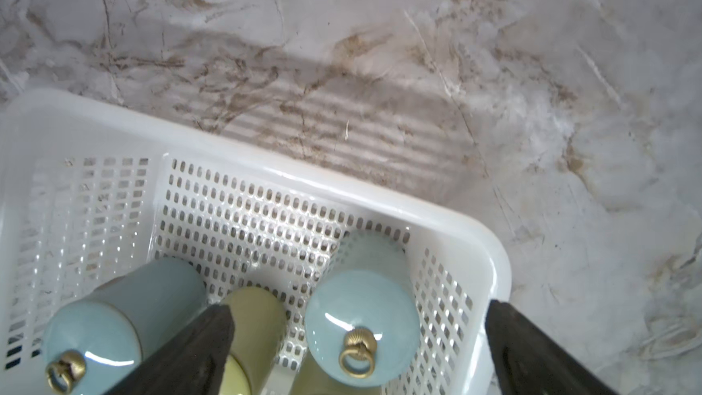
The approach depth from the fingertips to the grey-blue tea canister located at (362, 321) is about 53 millimetres.
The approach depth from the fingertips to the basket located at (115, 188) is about 147 millimetres.
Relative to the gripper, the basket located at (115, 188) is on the left.
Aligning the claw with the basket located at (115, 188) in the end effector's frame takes 226 millimetres left and 42 millimetres down.
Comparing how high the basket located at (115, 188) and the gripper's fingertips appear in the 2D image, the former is higher.
